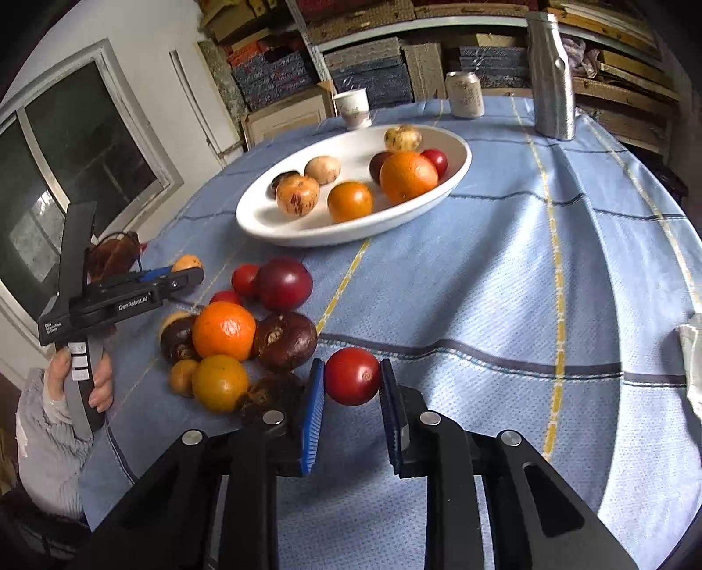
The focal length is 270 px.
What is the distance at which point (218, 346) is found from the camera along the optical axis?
5.91 inches

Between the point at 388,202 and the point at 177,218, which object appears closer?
the point at 388,202

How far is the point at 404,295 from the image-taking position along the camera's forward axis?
6.79 inches

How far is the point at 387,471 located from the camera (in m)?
0.105

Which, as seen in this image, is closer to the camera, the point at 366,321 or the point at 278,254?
the point at 366,321

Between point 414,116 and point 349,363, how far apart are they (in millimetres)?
534

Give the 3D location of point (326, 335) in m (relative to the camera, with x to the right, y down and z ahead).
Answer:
(-0.017, 0.023, 0.171)

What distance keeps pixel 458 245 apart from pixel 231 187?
463 millimetres

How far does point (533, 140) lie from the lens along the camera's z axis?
10.62 inches

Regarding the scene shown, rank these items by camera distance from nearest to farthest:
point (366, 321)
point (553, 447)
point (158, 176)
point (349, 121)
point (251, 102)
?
point (553, 447)
point (366, 321)
point (349, 121)
point (158, 176)
point (251, 102)

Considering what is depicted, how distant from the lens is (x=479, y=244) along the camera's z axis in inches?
7.05

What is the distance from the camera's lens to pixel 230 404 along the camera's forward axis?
0.131 m

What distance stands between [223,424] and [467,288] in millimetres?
174

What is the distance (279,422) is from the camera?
0.075 metres

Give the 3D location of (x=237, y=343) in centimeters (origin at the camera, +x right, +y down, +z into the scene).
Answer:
(-7.1, 2.7, 15.5)

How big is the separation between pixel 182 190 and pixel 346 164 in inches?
52.30

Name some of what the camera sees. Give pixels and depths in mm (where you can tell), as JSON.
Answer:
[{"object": "small red tomato", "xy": [352, 382], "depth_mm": 111}, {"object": "silver bottle", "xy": [551, 75]}]

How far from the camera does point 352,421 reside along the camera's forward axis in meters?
0.125
